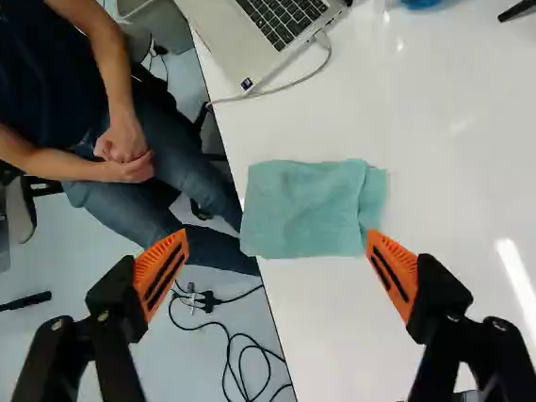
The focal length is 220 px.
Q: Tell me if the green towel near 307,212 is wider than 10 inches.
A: no
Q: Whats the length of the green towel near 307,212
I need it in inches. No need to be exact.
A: 8 inches
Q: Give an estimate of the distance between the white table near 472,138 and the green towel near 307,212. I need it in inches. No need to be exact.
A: 9 inches
